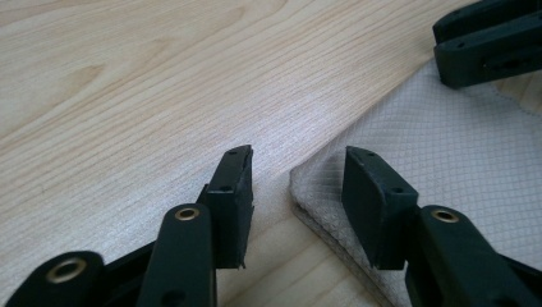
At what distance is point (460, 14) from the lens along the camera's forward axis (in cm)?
13.8

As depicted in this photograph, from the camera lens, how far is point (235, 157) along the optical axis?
0.284 ft

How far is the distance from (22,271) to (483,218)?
0.554 ft

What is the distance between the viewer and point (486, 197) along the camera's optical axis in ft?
0.388

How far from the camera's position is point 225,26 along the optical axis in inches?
6.07

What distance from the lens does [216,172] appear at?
78 millimetres

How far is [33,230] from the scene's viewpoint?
0.321ft

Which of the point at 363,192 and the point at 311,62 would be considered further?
the point at 311,62

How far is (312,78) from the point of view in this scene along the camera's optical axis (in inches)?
5.58

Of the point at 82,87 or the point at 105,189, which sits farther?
the point at 82,87

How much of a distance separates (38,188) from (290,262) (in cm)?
9.9

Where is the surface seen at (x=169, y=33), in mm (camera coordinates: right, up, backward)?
(-55, 64, -148)

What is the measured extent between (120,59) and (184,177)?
7.3 cm

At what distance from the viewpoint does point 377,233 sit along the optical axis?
0.234 ft

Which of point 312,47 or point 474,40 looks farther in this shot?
point 312,47

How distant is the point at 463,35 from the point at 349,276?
0.132m

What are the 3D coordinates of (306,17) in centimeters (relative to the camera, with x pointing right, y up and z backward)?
(2.1, 8.1, -16.3)
